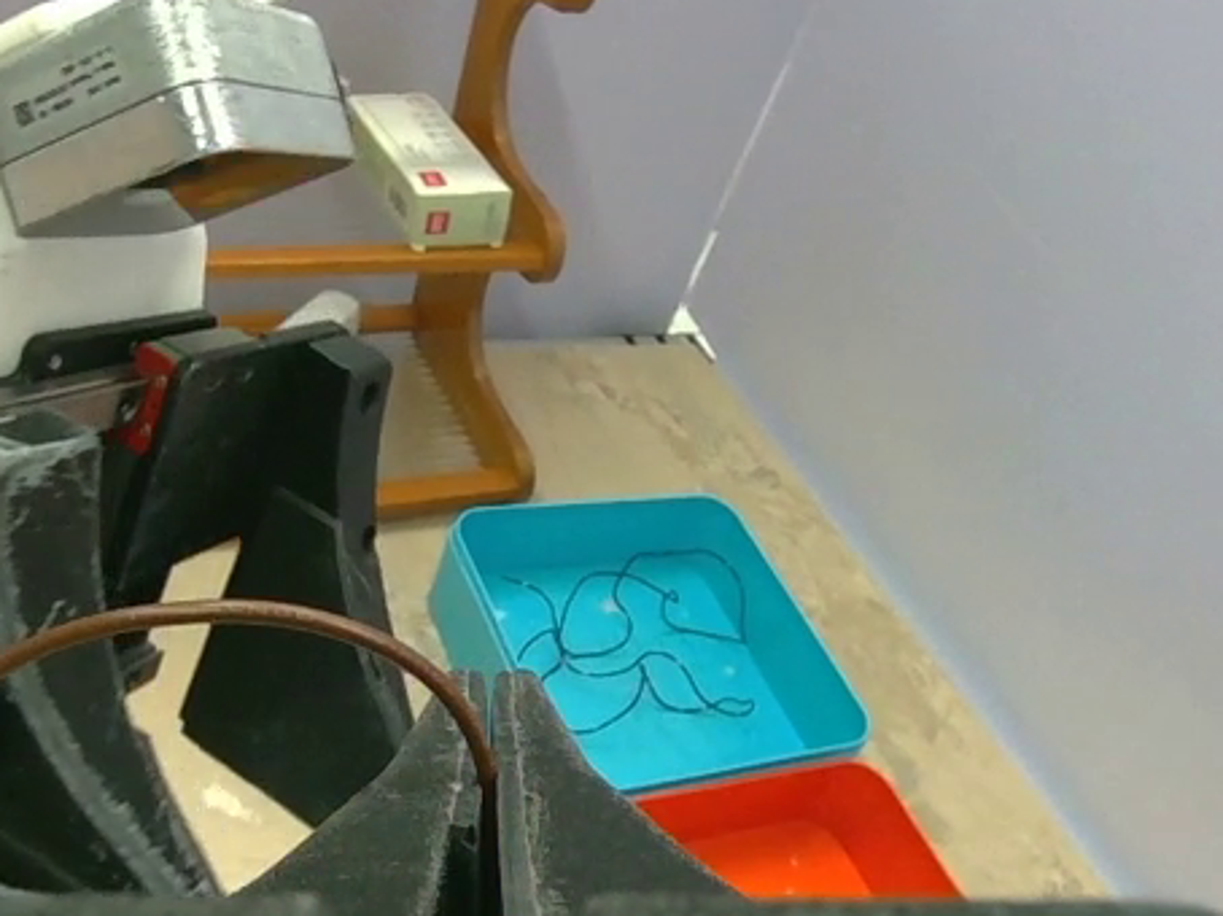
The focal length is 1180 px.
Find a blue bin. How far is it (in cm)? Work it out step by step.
Position in the image: (618, 594)
Opposite edges: (448, 656), (816, 634)
Size in pixels = √((816 − 448)² + (656 − 634)²) = 369 px
Physical size ≈ 20.4 cm
Depth = focal length × physical size ÷ size in pixels = 1180 × 20.4 ÷ 369 = 65.2 cm
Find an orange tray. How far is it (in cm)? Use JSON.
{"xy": [801, 833], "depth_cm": 60.8}
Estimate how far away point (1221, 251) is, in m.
0.562
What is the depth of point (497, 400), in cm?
73.6
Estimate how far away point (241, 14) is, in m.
0.165
